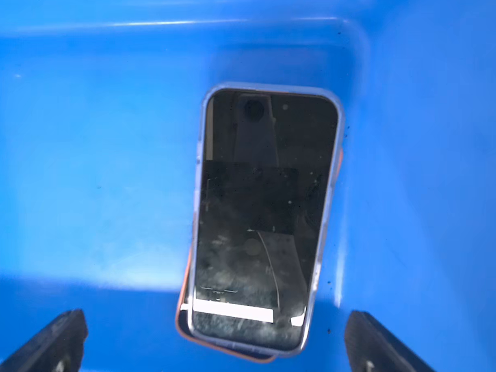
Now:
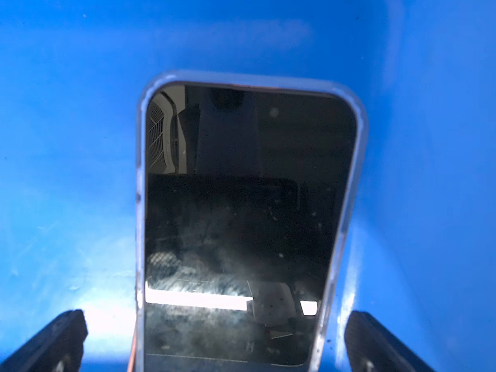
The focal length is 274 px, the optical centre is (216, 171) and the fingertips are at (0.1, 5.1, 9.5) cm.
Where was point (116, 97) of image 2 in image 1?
[184, 105]
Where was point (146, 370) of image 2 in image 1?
[196, 285]
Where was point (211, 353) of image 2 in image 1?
[241, 273]
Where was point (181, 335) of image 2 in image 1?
[221, 259]
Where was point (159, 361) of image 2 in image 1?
[205, 278]
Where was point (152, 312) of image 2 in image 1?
[202, 242]
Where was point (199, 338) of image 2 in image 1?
[233, 262]
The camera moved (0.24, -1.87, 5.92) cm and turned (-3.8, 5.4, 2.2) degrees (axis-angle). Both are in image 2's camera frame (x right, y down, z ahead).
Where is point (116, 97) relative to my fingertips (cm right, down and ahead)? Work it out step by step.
In image 1: (184, 105)
Lens distortion: small
With the camera's turn undone = (184, 105) rotated by (3.8, -5.4, -2.2) degrees = (154, 86)
Parallax in x = 154 - 116 = 38 px
Pixels from centre = 154 - 216 = -62 px
Depth = (focal length * move right - pixels from centre * move ahead) / parallax = (274 * 0.24 - (-62) * 5.92) / 38 = (65.76 - (-367.04)) / 38 = 432.8 / 38 = 11.4 cm
Right of the camera ≈ -4.2 cm
Down from the camera ≈ -2.9 cm
From the fingertips = (right, down, depth) - fingertips = (-4.2, -2.9, 11.4) - (0.1, 5.1, 9.5) = (-4.3, -8.0, 1.9) cm
Between the fingers? no
